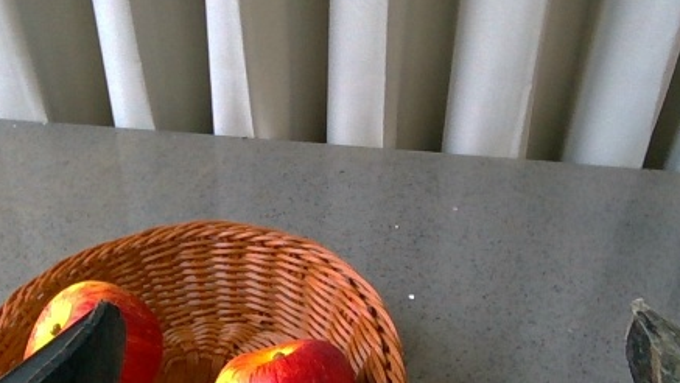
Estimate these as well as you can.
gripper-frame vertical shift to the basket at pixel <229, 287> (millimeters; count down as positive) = 204
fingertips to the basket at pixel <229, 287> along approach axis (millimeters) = 266
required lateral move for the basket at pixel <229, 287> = left
